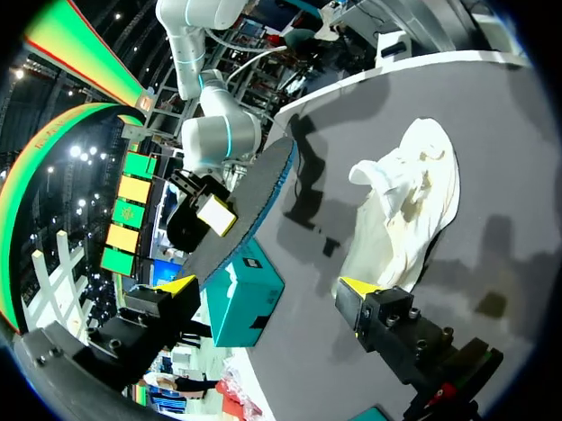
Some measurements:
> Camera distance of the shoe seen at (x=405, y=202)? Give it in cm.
17 centimeters.
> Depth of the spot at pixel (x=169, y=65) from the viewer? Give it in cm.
352 centimeters.
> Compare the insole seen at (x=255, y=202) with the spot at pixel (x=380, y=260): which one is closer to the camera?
The insole seen at (x=255, y=202).
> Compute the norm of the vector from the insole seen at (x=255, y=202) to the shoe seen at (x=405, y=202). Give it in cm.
16 centimeters.
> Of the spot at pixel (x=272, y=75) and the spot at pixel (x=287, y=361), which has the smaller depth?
The spot at pixel (x=287, y=361).
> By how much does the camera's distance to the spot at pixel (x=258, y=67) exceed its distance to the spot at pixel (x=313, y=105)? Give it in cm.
161 centimeters.
